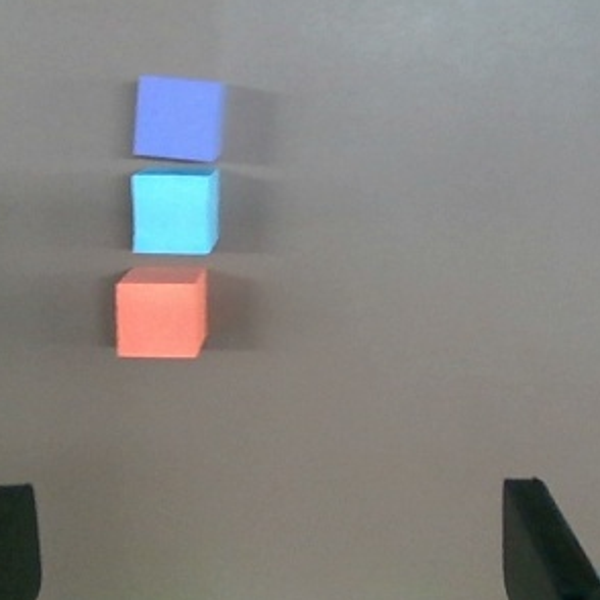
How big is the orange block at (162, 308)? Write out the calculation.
Real span ≈ 7.4 cm
Opposite edges: (162, 266), (162, 356)
Span in the image = 356 − 266 = 90 px
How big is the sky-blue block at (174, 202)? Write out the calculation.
Real span ≈ 6.8 cm
Opposite edges: (174, 168), (174, 254)
Span in the image = 254 − 168 = 86 px
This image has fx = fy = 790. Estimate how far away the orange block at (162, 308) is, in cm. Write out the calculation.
Depth = focal length × real span ÷ span in the image = 790 × 7.4 ÷ 90 = 65.0 cm
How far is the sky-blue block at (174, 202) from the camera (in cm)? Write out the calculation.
Depth = focal length × real span ÷ span in the image = 790 × 6.8 ÷ 86 = 62.5 cm
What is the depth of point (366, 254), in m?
0.68
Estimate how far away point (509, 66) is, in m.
0.66
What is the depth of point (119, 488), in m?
0.72
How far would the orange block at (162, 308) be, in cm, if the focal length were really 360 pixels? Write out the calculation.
Depth = focal length × real span ÷ span in the image = 360 × 7.4 ÷ 90 = 29.6 cm
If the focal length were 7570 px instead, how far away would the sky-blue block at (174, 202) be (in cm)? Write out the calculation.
Depth = focal length × real span ÷ span in the image = 7570 × 6.8 ÷ 86 = 598.6 cm
